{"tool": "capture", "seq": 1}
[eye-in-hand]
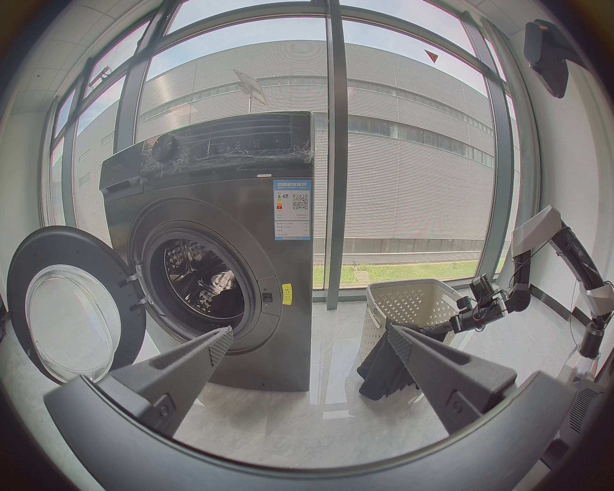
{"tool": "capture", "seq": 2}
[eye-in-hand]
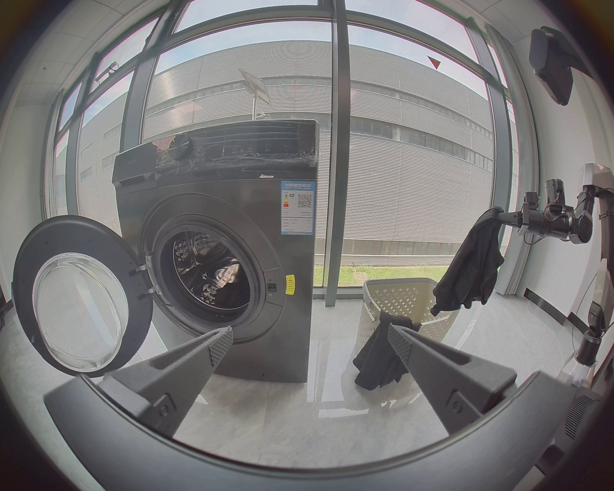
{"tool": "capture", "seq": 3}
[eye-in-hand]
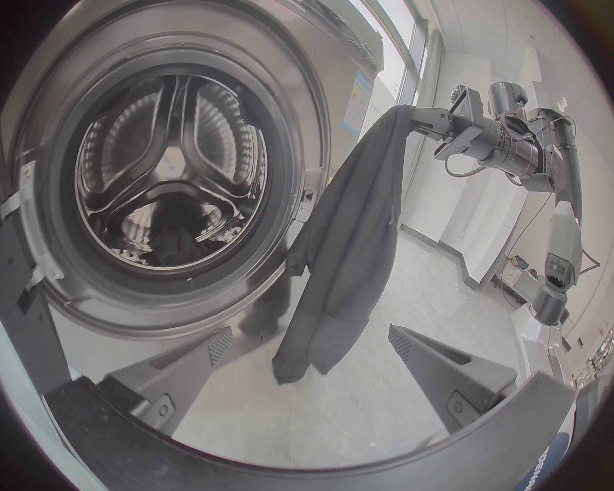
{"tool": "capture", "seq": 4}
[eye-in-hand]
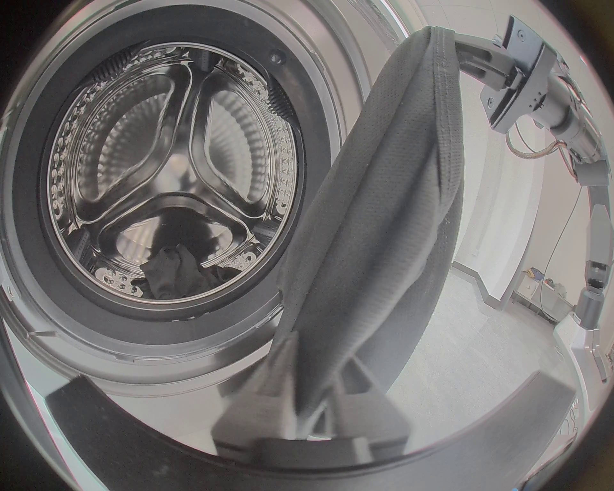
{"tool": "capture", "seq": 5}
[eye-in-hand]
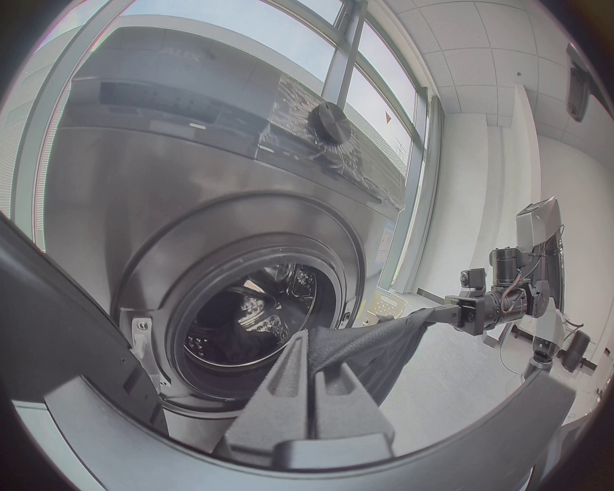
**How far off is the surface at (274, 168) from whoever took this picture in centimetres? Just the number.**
16.8

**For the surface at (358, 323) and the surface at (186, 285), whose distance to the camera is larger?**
surface at (358, 323)

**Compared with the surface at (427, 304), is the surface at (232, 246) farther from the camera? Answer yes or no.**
No

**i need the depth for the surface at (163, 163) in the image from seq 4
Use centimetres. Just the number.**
23.9

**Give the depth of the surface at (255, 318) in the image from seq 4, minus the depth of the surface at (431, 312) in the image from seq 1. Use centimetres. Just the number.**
-42.2

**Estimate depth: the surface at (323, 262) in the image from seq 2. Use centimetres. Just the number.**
103.9

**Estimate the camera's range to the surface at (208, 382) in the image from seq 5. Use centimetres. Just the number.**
20.8

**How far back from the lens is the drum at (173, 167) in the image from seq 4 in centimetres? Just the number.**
25.6

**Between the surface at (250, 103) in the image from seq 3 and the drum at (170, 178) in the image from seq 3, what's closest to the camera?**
surface at (250, 103) in the image from seq 3

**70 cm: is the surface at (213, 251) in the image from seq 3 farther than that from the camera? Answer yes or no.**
No

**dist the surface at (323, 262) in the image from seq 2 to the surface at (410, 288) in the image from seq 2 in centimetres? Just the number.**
52.7

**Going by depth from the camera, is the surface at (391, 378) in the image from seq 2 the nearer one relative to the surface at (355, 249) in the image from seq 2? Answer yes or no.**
Yes

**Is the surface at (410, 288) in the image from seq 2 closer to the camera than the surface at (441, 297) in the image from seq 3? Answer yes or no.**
Yes

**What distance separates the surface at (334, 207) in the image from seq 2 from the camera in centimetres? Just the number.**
83.7

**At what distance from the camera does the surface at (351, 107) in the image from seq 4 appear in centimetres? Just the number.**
15.4

